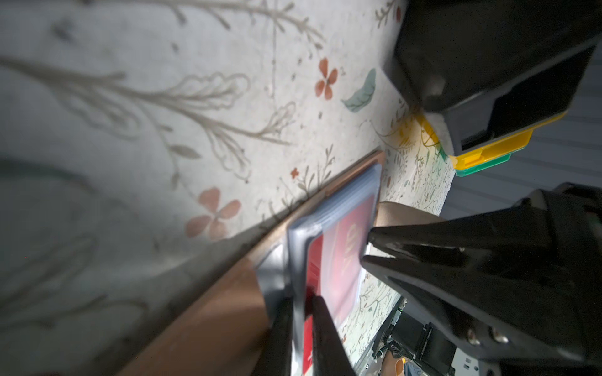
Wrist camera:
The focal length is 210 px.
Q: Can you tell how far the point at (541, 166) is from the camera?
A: 55.3 centimeters
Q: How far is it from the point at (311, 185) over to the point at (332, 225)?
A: 1.9 centimeters
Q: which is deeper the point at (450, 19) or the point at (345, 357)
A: the point at (450, 19)
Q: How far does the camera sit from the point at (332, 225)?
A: 9.1 centimeters
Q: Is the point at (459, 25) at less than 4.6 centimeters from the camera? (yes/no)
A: no
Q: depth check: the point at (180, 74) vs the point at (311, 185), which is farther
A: the point at (311, 185)
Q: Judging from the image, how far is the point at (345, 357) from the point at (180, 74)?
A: 8.0 centimeters
